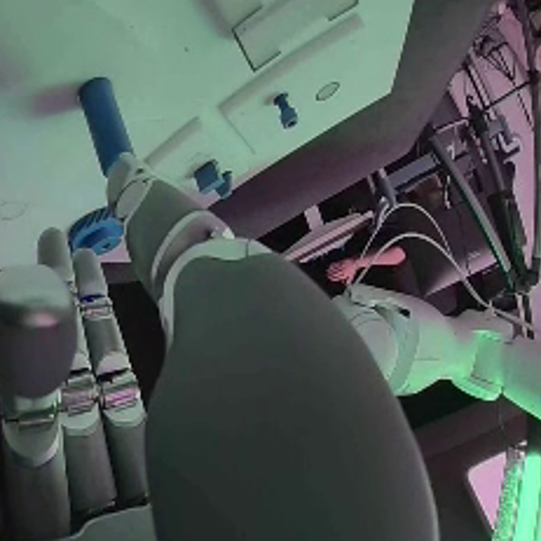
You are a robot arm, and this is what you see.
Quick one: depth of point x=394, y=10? ~21.2 cm.
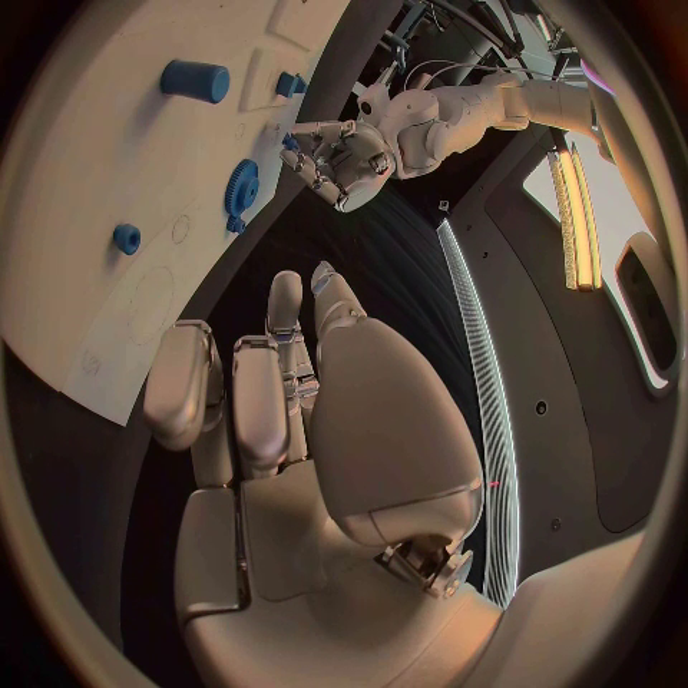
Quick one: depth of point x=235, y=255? ~32.2 cm.
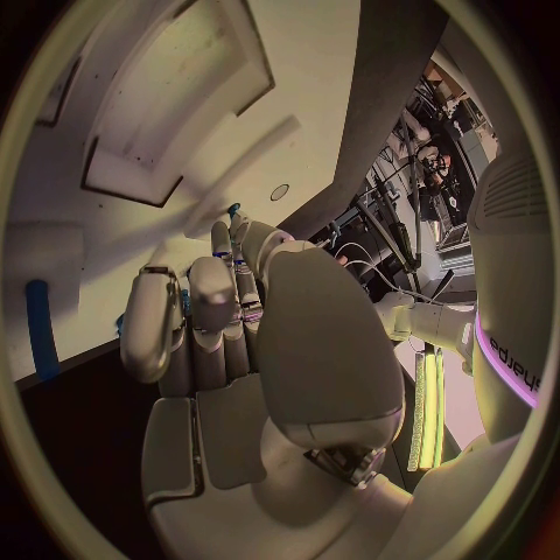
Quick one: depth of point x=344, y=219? ~122.1 cm.
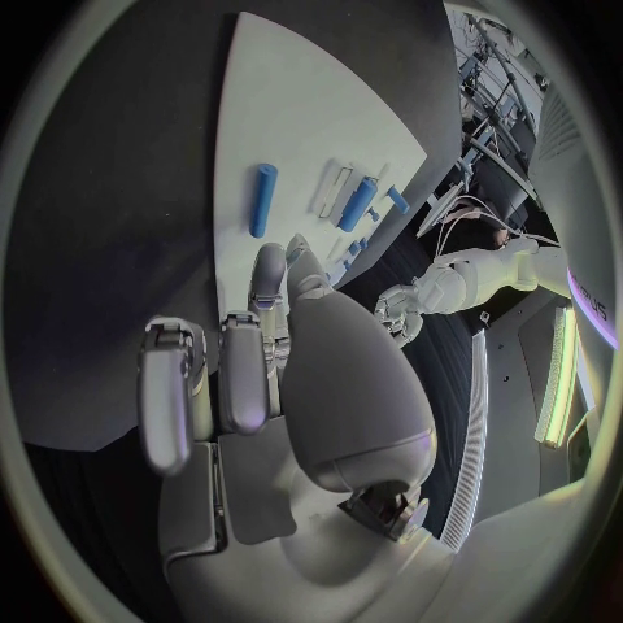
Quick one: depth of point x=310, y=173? ~14.3 cm.
